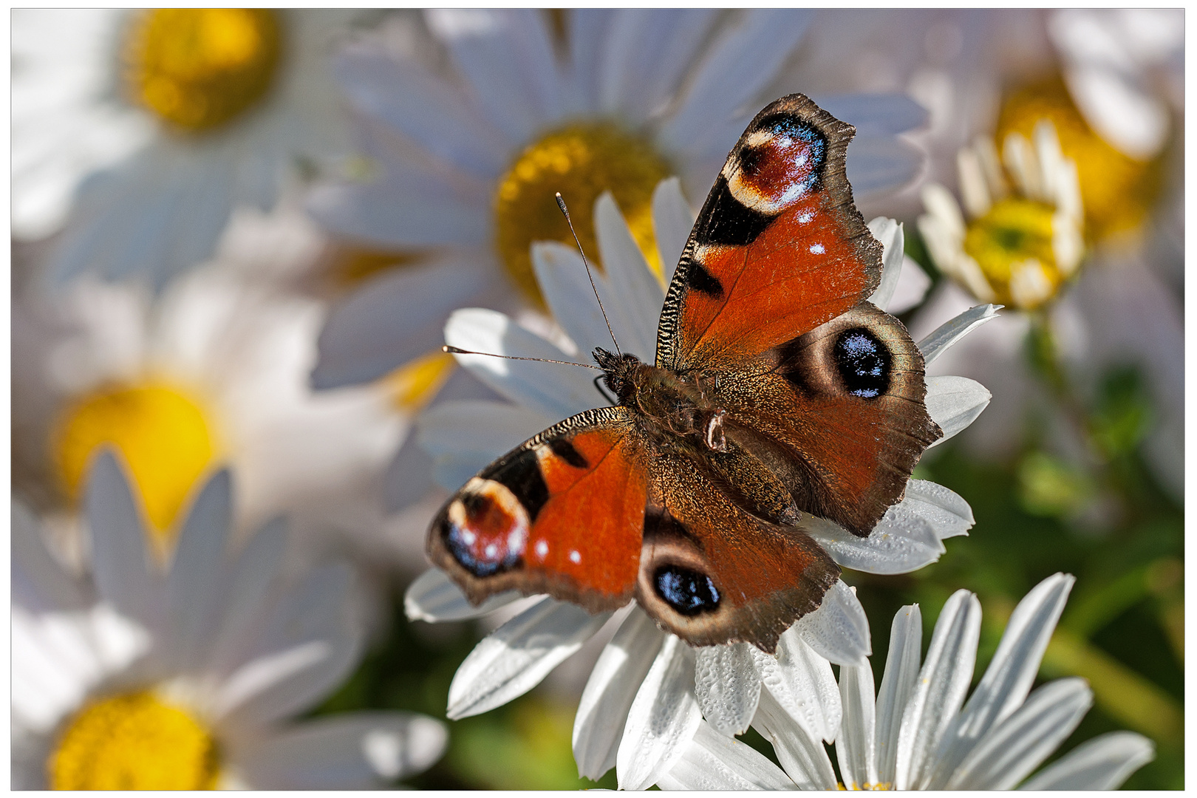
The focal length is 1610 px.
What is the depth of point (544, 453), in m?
0.13
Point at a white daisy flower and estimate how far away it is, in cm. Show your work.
Position in the image: (544, 144)
Edges: (328, 225), (898, 96)
Size in the image = sqrt((898 - 328)^2 + (225 - 96)^2) = 584 px
True size: about 6.7 cm
Distance = focal length * true size / size in the image = 1610 * 6.7 / 584 = 18.5 cm
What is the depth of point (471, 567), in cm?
12.3
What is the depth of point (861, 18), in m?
0.19
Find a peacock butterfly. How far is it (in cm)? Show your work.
Position in the image: (720, 420)
Edges: (585, 606), (853, 128)
Size in the image = sqrt((853 - 585)^2 + (606 - 128)^2) = 548 px
True size: about 4.6 cm
Distance = focal length * true size / size in the image = 1610 * 4.6 / 548 = 13.5 cm
